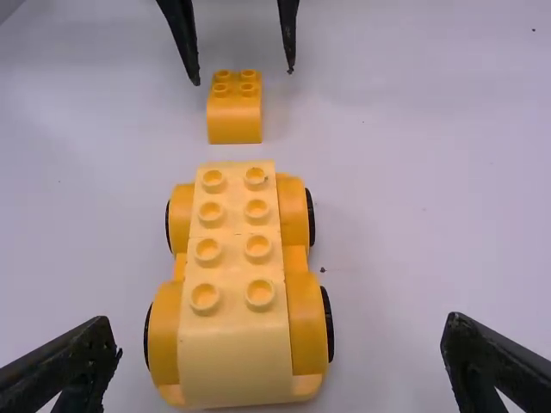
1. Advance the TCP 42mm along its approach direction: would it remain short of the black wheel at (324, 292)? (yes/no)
no
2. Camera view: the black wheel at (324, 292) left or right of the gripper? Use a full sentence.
For alignment with the black wheel at (324, 292), the direction of travel is right.
